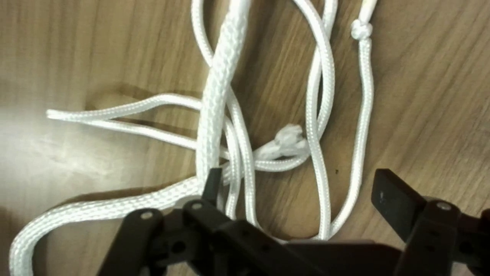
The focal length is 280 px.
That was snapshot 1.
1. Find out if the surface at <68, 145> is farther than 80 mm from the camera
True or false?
true
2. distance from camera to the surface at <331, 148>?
about 181 mm
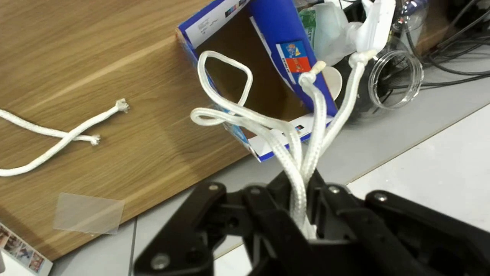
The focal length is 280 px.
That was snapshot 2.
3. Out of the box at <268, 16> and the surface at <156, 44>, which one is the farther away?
the surface at <156, 44>
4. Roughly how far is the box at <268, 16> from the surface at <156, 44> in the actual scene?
about 260 mm
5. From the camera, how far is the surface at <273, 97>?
about 658 mm
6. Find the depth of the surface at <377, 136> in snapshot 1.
about 177 mm
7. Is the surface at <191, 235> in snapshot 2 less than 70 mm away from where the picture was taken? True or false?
false
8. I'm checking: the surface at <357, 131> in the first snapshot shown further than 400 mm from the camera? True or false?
false
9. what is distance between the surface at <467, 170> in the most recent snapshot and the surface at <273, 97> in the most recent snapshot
about 391 mm
